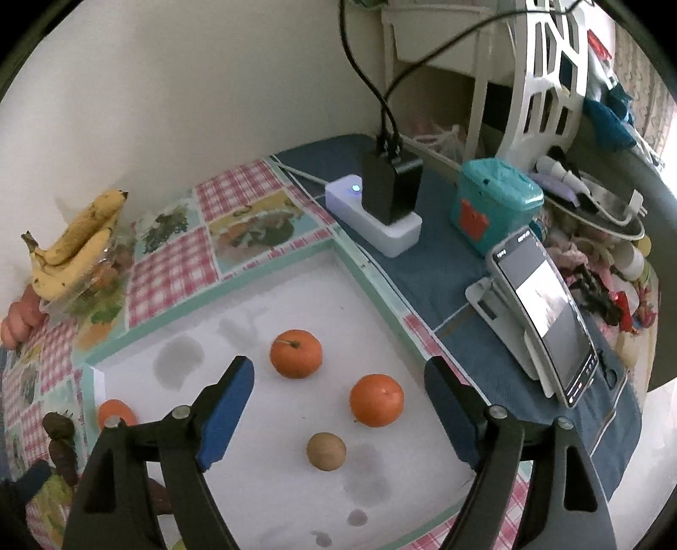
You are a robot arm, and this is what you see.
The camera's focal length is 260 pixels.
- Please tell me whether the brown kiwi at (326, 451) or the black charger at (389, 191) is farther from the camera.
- The black charger
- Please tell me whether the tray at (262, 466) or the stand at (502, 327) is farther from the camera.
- The stand
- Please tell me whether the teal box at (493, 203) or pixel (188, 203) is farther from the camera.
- Pixel (188, 203)
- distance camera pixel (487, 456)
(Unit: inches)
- 2.0 inches
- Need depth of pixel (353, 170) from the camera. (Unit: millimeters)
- 356 millimeters
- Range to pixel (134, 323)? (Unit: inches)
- 8.5 inches
